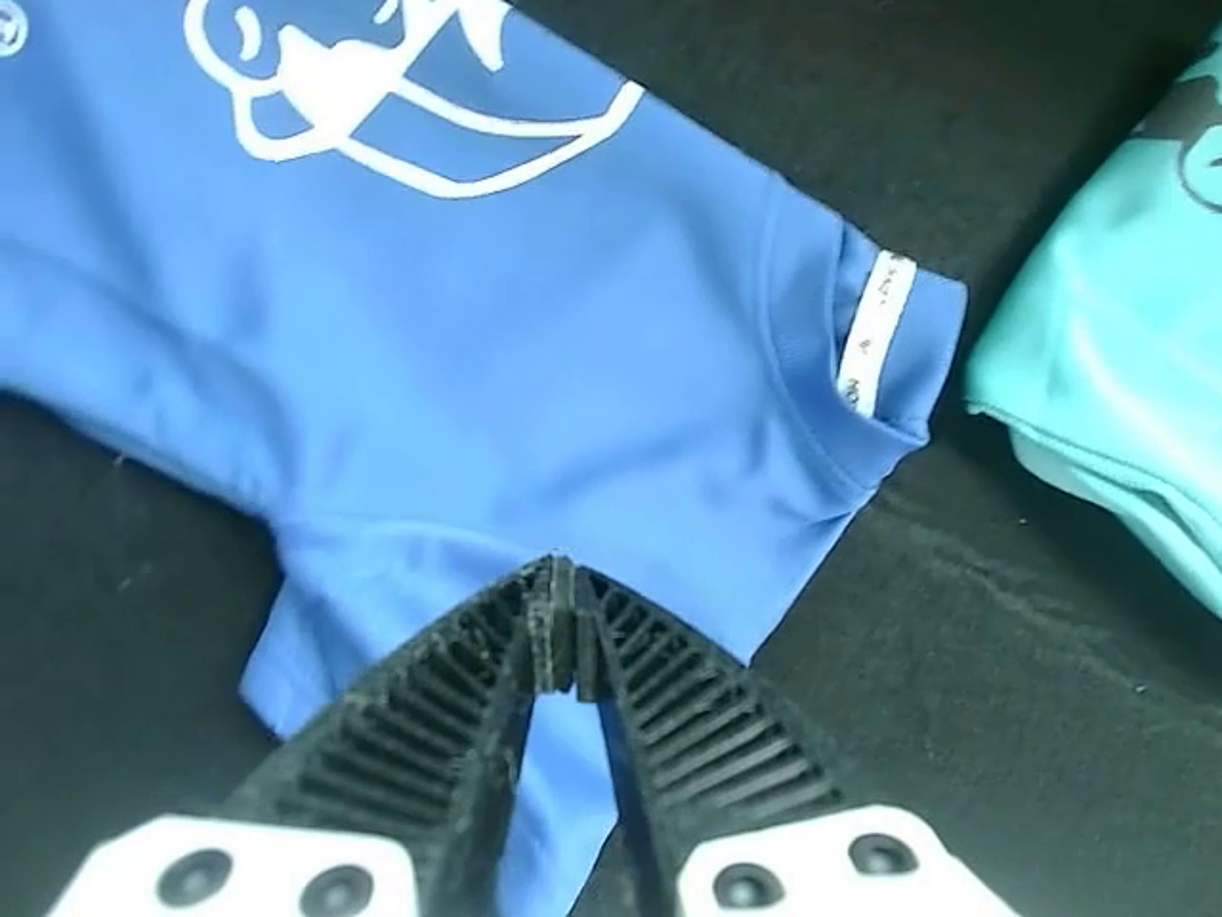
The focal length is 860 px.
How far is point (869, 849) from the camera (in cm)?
8.0
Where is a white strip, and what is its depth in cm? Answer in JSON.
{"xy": [884, 297], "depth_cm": 24.3}
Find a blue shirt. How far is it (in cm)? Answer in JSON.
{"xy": [388, 272], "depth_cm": 24.0}
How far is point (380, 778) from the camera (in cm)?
8.7
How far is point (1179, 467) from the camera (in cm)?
23.6
